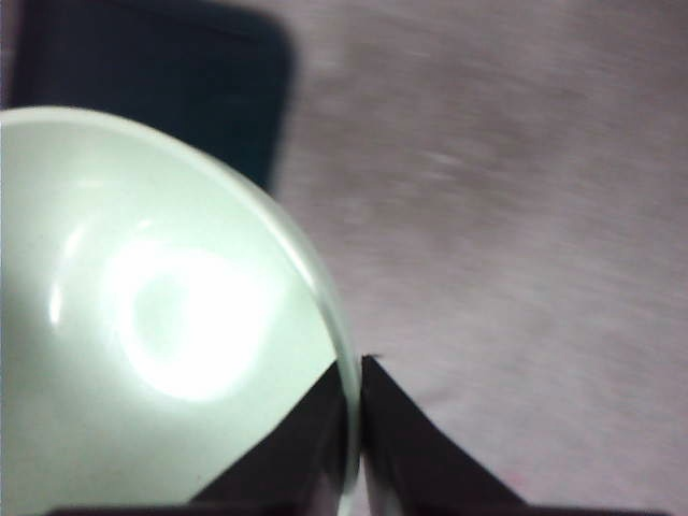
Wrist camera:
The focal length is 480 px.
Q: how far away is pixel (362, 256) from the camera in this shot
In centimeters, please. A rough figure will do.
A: That's 27 cm.
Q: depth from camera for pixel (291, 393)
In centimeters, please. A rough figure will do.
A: Around 14 cm.
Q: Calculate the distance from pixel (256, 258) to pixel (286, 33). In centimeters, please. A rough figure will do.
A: Best guess: 17 cm.
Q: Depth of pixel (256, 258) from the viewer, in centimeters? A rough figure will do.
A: 14 cm or so.
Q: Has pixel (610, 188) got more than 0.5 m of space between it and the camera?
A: No.
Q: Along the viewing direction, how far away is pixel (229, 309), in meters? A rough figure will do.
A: I'd estimate 0.15 m.
